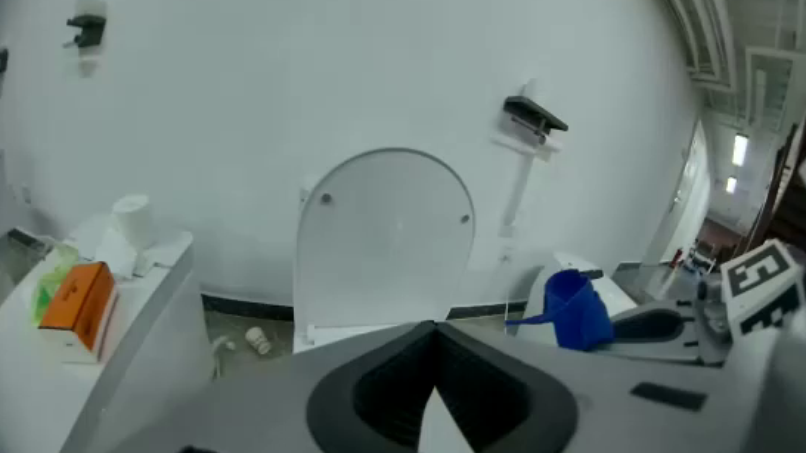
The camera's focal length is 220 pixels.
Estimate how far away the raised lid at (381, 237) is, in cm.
42.9
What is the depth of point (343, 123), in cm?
62.4
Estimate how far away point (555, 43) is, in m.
0.716
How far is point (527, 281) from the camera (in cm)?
121.8
